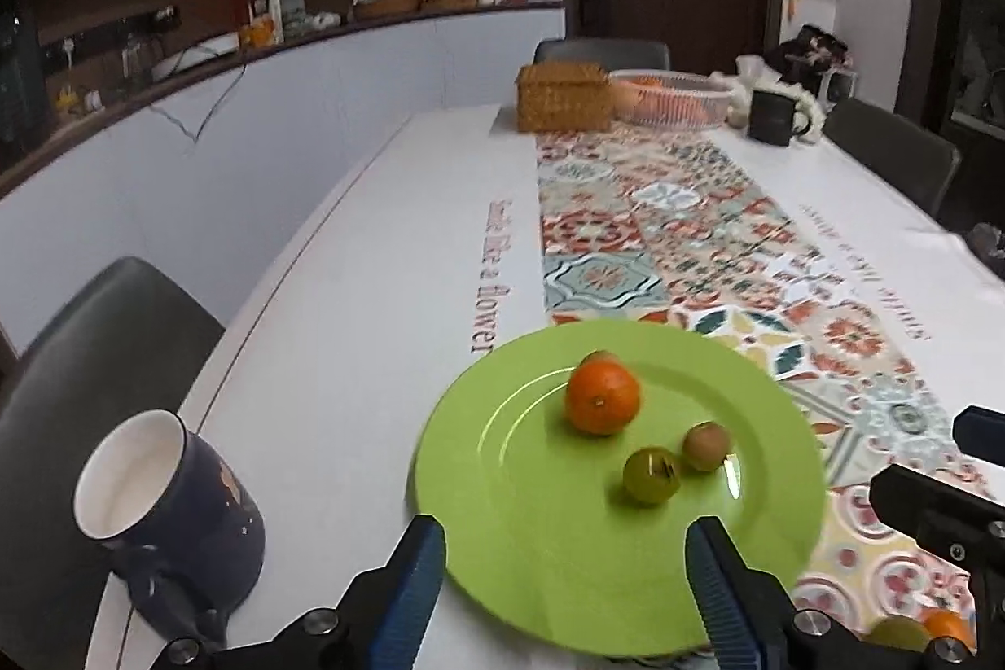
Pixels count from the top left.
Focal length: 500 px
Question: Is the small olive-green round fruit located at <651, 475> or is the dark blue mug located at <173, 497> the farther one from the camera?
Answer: The small olive-green round fruit

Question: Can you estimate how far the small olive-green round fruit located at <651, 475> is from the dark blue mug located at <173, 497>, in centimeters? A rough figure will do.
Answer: Approx. 22 centimeters

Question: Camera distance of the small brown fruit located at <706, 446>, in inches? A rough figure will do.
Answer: Approx. 10 inches

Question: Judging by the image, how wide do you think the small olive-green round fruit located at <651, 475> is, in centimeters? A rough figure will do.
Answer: Approx. 3 centimeters

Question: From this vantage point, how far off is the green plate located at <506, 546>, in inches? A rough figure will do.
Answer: Approx. 9 inches

